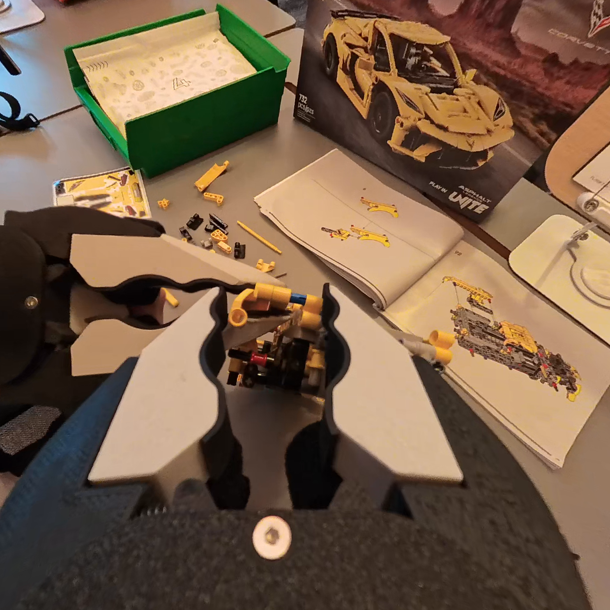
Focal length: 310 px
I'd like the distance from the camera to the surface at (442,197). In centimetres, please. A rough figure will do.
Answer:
~54 centimetres
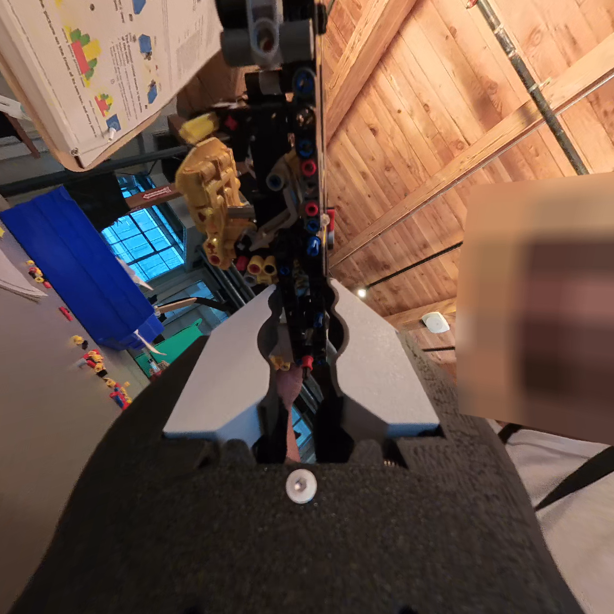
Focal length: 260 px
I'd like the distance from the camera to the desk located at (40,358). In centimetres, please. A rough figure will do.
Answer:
~22 centimetres
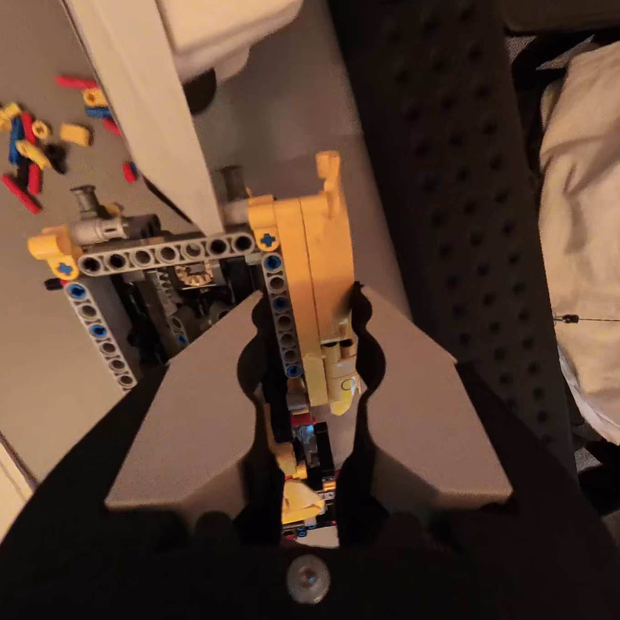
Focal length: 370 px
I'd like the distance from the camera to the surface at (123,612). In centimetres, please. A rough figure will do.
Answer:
~5 centimetres
